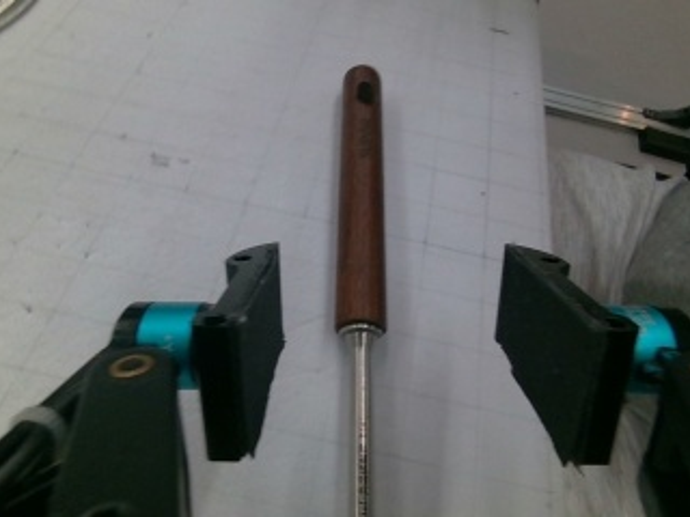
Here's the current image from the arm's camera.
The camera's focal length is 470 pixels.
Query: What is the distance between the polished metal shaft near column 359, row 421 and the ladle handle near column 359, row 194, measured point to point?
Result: Roughly 80 millimeters in a straight line.
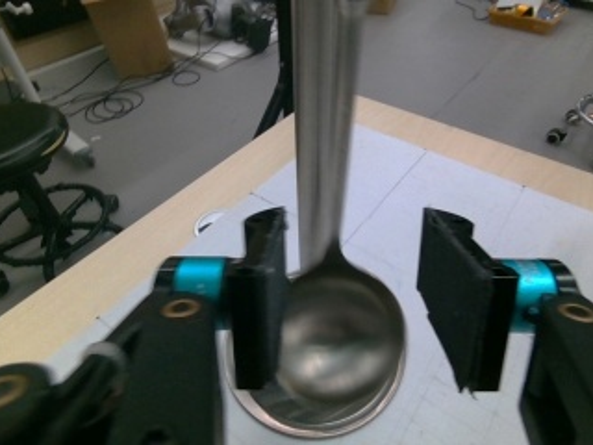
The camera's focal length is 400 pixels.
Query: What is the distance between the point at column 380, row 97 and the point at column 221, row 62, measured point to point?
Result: Roughly 854 millimeters in a straight line.
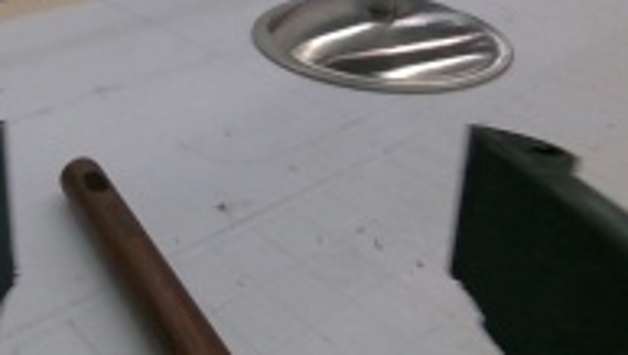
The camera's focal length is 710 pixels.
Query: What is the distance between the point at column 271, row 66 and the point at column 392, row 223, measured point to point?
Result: Roughly 146 millimeters in a straight line.
